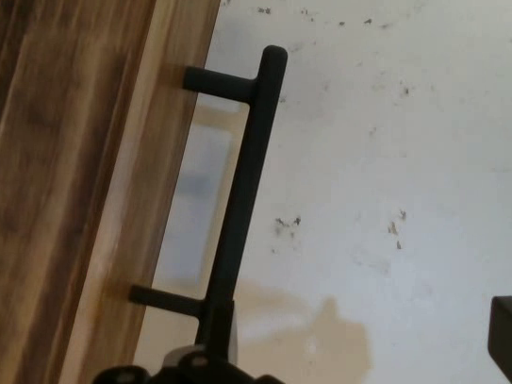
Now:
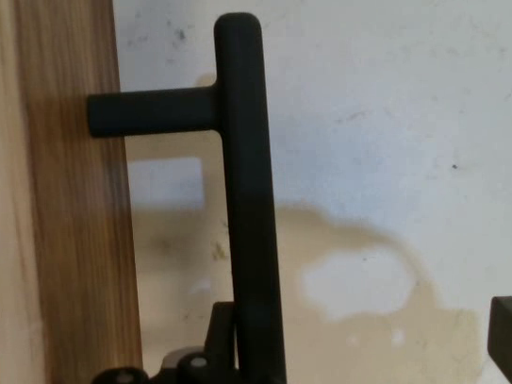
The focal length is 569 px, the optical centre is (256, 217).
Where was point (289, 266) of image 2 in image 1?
[435, 250]
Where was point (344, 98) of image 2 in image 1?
[500, 156]
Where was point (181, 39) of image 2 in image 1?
[407, 93]
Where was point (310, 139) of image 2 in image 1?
[471, 175]
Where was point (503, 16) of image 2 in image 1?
out of view
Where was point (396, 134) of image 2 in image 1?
out of view
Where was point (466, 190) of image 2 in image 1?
out of view
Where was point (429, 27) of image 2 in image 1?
out of view
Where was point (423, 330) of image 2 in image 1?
out of view
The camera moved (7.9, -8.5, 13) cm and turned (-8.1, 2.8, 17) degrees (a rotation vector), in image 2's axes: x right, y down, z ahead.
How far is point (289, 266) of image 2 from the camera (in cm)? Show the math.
In image 1: (435, 250)
Lens distortion: small
With the camera's turn undone = (435, 250) rotated by (8.1, -2.8, -17) degrees = (397, 121)
Parallax in y = 121 - 266 = -145 px
Pixels from centre = 121 - 217 = -96 px
Depth = (focal length * move down - pixels from centre * move ahead) / parallax = (569 * (-8.5) - (-96) * 13) / (-145) = (-4836.5 - (-1248)) / (-145) = -3588.5 / (-145) = 24.7 cm
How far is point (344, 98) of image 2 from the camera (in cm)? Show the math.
In image 1: (500, 156)
Lens distortion: small
With the camera's turn undone = (500, 156) rotated by (8.1, -2.8, -17) degrees = (435, 9)
Parallax in x = 435 - 344 = 91 px
Pixels from centre = 435 - 256 = 179 px
Depth = (focal length * move right - pixels from centre * move ahead) / parallax = (569 * 7.9 - 179 * 13) / 91 = (4495.1 - 2327) / 91 = 2168.1 / 91 = 23.8 cm
